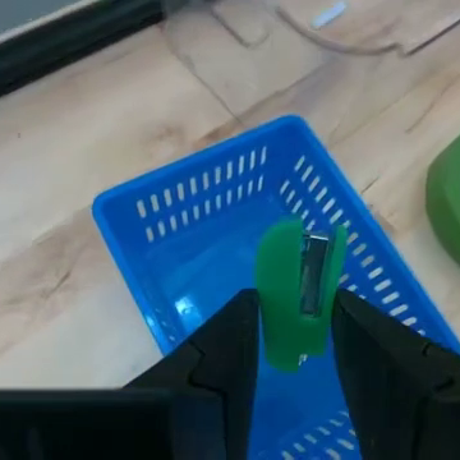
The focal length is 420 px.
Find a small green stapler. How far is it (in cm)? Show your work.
Position in the image: (294, 294)
Edge pixels: (278, 368), (305, 232)
Size in pixels = √((305 - 278)² + (368 - 232)²) = 139 px
Physical size ≈ 3.5 cm
Depth = focal length · physical size / size in pixels = 420 · 3.5 / 139 = 10.6 cm
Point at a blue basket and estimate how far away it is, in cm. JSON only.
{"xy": [230, 243], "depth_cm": 23.7}
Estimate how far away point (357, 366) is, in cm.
8.6
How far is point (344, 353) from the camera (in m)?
0.093
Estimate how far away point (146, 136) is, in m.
0.257
